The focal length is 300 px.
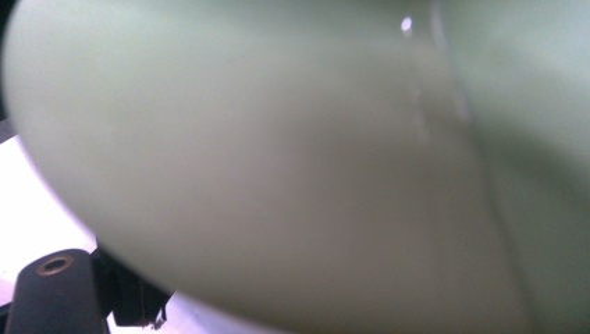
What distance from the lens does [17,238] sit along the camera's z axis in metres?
0.283

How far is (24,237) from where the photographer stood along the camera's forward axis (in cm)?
28.4

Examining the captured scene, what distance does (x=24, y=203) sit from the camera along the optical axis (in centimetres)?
30.5

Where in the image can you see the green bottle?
[292,159]
